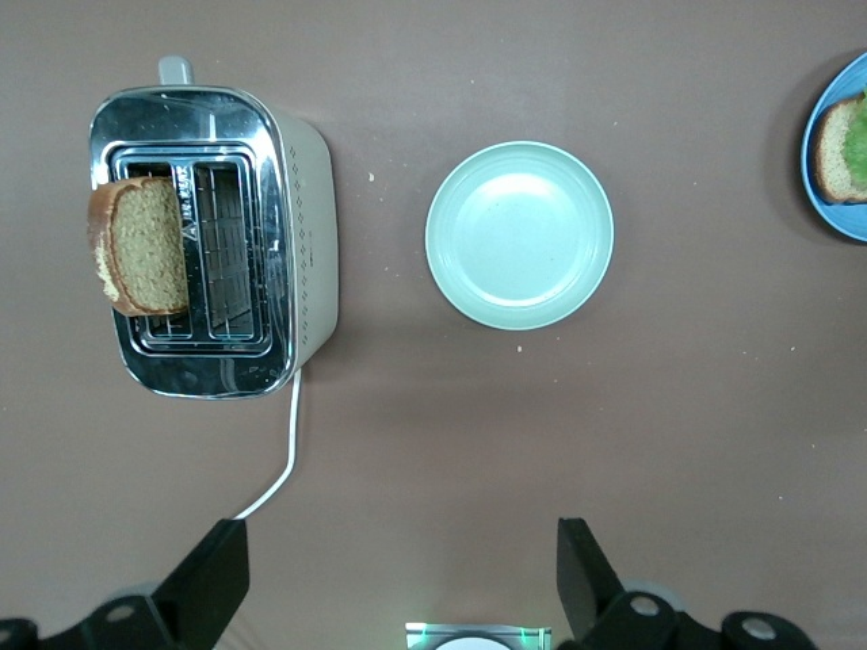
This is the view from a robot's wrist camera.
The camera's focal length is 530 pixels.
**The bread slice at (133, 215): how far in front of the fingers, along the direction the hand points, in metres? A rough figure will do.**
0.23 metres.

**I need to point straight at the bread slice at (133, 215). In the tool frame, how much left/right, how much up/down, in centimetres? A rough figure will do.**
21 centimetres left, 13 centimetres up.

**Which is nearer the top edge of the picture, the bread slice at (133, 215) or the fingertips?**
The bread slice at (133, 215).

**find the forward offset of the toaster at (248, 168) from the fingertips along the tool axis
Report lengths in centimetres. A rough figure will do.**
25 centimetres.

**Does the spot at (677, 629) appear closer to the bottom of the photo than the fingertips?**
Yes.

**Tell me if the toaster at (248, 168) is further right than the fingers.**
No.

